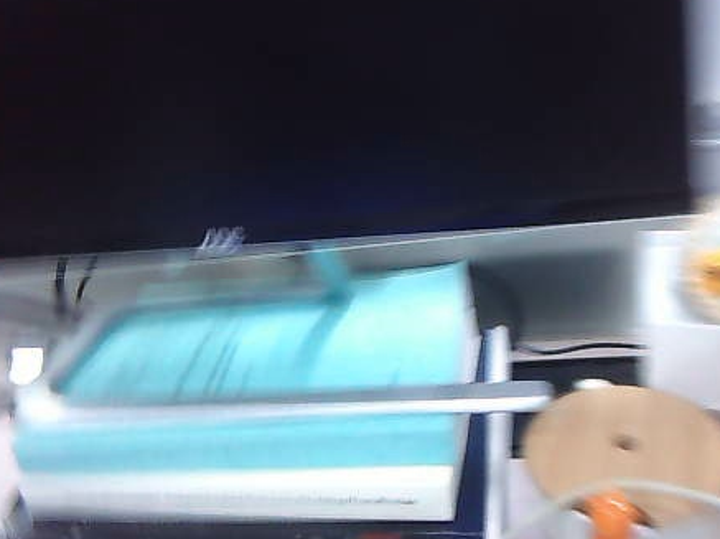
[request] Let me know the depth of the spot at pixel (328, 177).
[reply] 39.7 cm
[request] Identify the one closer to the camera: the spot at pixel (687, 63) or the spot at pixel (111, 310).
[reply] the spot at pixel (687, 63)
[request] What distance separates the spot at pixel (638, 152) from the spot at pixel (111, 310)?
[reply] 38.5 cm
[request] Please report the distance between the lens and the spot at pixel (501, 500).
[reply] 41.0 cm
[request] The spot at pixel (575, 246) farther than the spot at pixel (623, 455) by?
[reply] 20.0 cm
